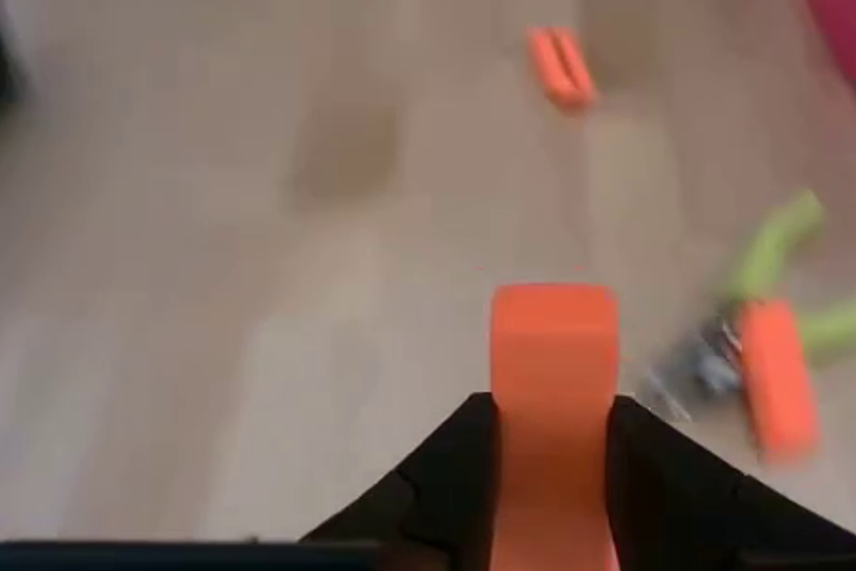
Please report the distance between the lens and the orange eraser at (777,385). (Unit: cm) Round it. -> 23
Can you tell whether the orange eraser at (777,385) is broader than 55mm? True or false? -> False.
